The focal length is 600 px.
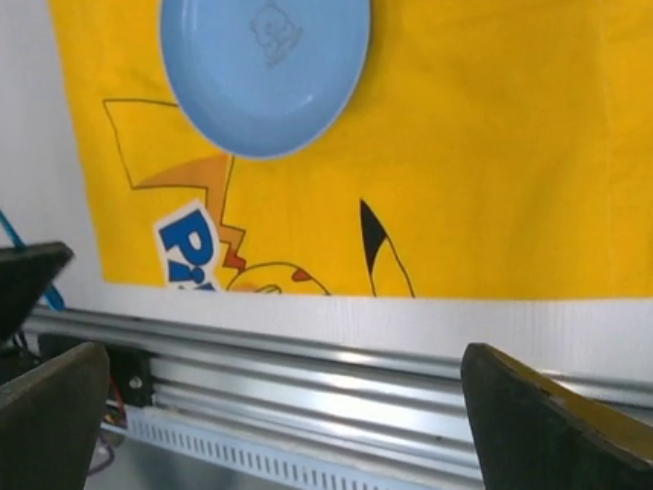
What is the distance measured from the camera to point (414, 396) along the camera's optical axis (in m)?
0.489

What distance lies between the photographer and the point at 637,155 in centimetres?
36.9

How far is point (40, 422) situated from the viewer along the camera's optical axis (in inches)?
4.09

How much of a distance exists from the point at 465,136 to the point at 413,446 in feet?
0.848

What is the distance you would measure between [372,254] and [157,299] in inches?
10.39

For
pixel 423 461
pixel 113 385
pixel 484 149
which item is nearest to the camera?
pixel 484 149

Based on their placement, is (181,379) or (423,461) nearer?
(423,461)

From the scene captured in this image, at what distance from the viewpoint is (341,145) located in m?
0.471

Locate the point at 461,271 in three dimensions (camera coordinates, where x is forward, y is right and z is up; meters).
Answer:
(0.444, 0.099, -0.020)

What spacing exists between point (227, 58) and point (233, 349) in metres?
0.272

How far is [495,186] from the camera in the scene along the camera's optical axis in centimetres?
41.7

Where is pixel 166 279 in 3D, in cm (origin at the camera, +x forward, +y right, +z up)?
(60.8, -16.5, -3.6)

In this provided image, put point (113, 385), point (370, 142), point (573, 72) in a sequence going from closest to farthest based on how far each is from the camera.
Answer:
point (573, 72)
point (370, 142)
point (113, 385)

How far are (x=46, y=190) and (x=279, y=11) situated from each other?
379mm

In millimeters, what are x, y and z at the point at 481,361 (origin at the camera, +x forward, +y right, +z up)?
(136, 35, -27)

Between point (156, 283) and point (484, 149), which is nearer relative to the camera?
point (484, 149)

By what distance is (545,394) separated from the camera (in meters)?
0.106

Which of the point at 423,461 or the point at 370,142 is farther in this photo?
the point at 423,461

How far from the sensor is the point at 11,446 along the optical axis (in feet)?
0.305

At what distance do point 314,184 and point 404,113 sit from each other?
3.80 inches

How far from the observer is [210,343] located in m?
0.599

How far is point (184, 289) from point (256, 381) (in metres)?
0.118

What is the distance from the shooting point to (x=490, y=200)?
0.421m
